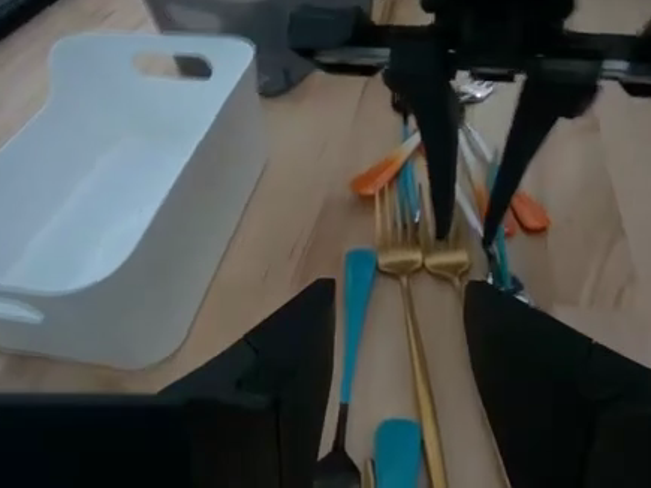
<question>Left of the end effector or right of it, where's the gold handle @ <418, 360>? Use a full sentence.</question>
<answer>The gold handle @ <418, 360> lies to the gripper's right.</answer>
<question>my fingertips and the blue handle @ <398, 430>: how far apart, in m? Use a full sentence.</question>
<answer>The blue handle @ <398, 430> is located 0.130 meters from the end effector's fingertips.</answer>
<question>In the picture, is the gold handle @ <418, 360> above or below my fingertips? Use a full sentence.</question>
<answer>In the picture, the gold handle @ <418, 360> is below the fingertips.</answer>
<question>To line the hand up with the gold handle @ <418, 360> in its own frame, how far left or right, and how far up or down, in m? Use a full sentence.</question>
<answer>To center the gold handle @ <418, 360> on the tool axis, the gripper moves 0.016 meters right and 0.090 meters down.</answer>
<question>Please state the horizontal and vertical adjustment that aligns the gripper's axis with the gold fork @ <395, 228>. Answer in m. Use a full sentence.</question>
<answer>To line the gripper up with the gold fork @ <395, 228> in its own frame, it should move 0.008 meters right and 0.050 meters down.</answer>
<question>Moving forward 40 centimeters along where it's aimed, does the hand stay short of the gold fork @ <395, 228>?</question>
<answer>no</answer>
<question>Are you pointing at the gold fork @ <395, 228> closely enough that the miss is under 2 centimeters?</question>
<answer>no</answer>
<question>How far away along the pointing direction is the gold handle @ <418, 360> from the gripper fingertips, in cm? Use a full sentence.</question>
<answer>The remaining forward travel before the fingers are even with the gold handle @ <418, 360> is 10.6 centimeters.</answer>
